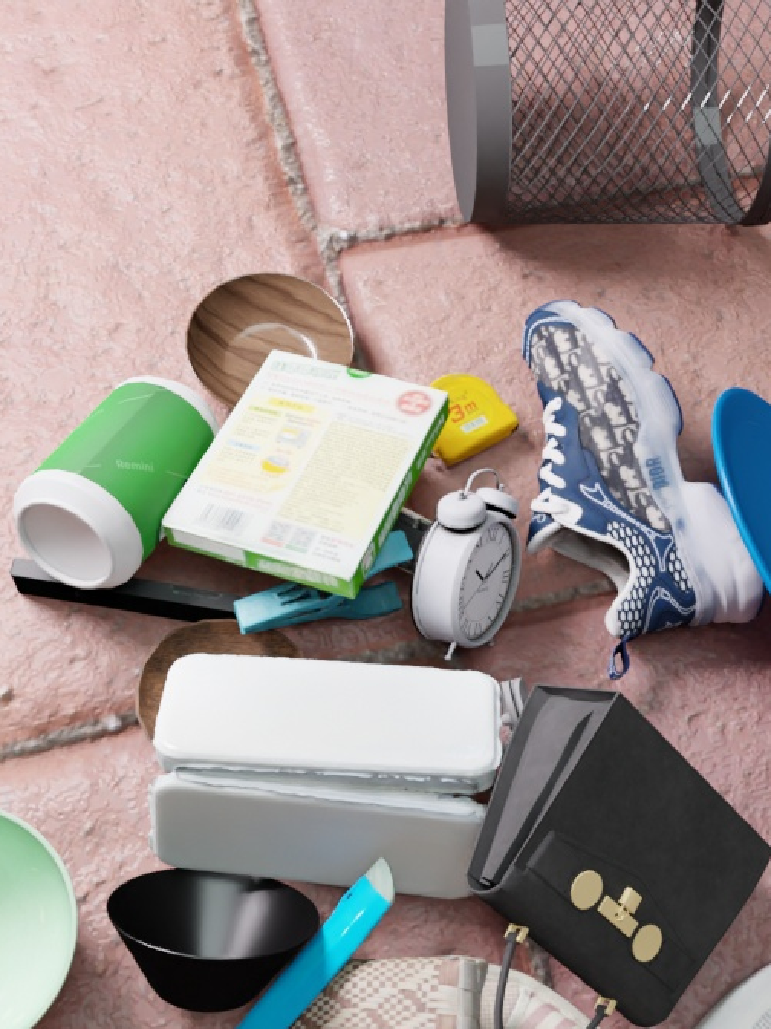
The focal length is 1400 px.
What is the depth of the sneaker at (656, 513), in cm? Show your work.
Edges: (541, 305), (697, 626)
True size across the view ≈ 24.9 cm
Size in pixels = √((697 - 541)² + (626 - 305)²) = 357 px
Depth = focal length · true size / size in pixels = 1400 · 24.9 / 357 = 97.6 cm
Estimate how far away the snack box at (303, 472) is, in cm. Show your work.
Edges: (360, 370), (254, 571)
True size across the view ≈ 14.8 cm
Size in pixels = √((360 - 254)² + (571 - 370)²) = 227 px
Depth = focal length · true size / size in pixels = 1400 · 14.8 / 227 = 91.3 cm
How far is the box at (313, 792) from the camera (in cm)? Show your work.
Edges: (153, 740), (494, 781)
True size across the view ≈ 21.3 cm
Size in pixels = √((494 - 153)² + (781 - 740)²) = 343 px
Depth = focal length · true size / size in pixels = 1400 · 21.3 / 343 = 86.9 cm
